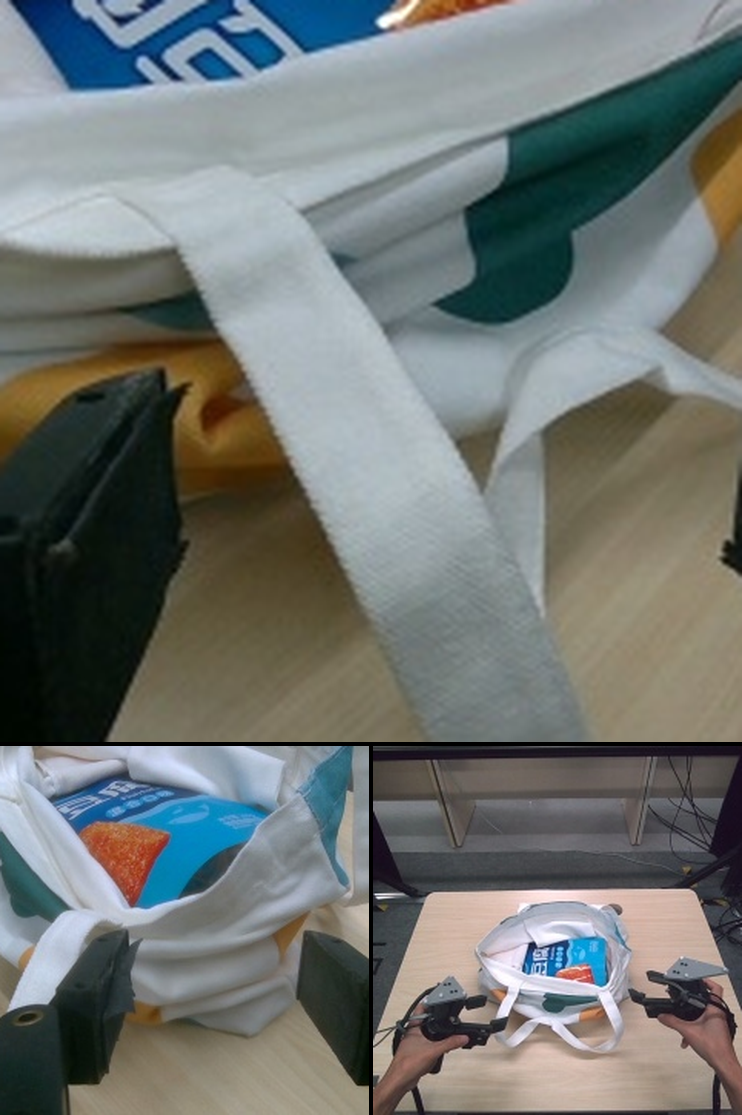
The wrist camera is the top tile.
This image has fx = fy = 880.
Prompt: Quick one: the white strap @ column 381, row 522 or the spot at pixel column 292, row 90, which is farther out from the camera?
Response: The spot at pixel column 292, row 90 is the more distant one.

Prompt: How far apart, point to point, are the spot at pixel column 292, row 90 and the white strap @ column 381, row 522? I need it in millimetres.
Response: ~99 millimetres

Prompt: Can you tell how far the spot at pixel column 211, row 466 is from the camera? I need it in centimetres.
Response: Close to 15.8 centimetres.

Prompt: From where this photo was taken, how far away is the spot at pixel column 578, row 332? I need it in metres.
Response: Close to 0.212 metres.

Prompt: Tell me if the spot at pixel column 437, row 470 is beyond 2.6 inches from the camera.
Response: Yes.

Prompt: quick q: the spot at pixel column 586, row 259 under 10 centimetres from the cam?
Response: No.

